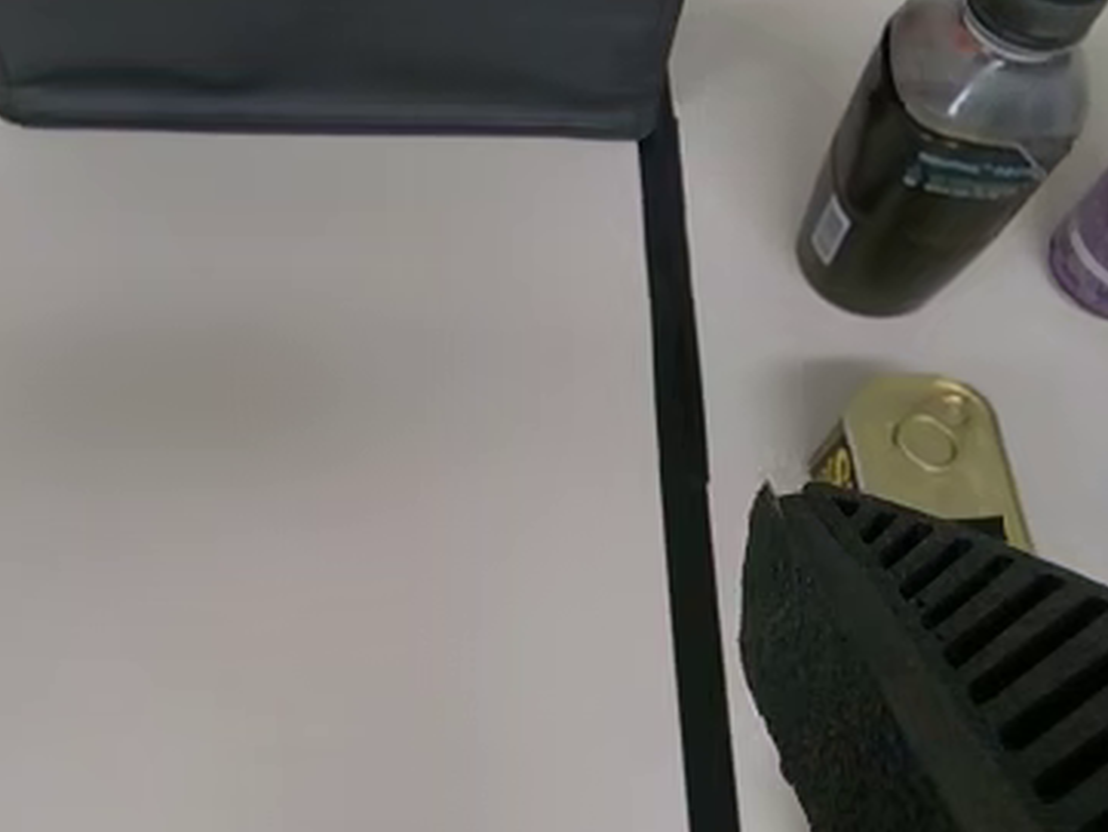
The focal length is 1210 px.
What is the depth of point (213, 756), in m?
0.427
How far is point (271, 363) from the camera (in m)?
0.492
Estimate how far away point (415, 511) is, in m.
0.467
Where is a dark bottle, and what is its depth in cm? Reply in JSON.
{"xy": [971, 105], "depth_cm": 39.5}
